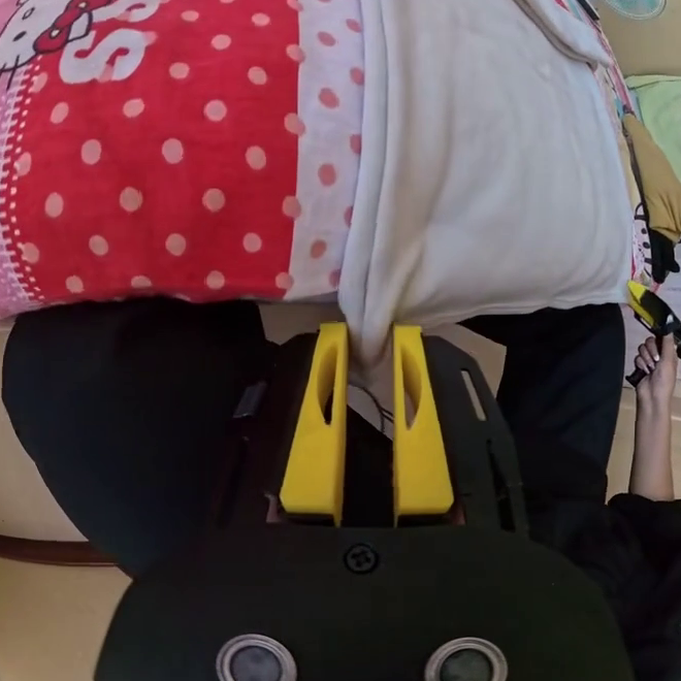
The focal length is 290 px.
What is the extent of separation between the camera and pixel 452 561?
0.142ft

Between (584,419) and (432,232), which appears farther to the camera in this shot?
(584,419)

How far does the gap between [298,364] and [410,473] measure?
54mm

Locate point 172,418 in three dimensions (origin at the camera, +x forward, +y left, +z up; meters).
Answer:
(0.102, 0.066, -0.030)

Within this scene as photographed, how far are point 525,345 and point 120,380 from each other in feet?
1.71

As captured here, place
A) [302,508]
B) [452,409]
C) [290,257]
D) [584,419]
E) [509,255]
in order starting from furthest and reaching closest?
[584,419]
[509,255]
[290,257]
[452,409]
[302,508]

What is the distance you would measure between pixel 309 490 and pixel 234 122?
0.372ft

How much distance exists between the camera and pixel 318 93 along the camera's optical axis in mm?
86

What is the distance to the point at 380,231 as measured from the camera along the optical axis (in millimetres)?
110

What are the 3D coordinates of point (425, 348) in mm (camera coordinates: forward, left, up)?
(107, -32, -3)

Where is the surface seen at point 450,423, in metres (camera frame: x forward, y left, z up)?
(0.078, -0.031, -0.024)

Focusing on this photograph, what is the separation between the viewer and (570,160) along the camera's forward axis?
0.16 m

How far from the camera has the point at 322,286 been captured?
0.404 ft

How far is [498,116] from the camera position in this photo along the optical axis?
121mm

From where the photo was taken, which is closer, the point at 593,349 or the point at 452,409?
the point at 452,409

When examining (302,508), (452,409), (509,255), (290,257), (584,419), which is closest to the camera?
(302,508)

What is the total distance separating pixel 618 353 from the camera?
0.34 meters

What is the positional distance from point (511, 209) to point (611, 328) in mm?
408

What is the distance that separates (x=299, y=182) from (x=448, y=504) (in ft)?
0.37

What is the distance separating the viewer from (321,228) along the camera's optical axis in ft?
0.36

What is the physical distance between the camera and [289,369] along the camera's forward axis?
101 mm

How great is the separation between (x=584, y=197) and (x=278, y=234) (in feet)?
0.85

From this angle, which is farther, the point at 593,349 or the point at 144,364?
the point at 593,349
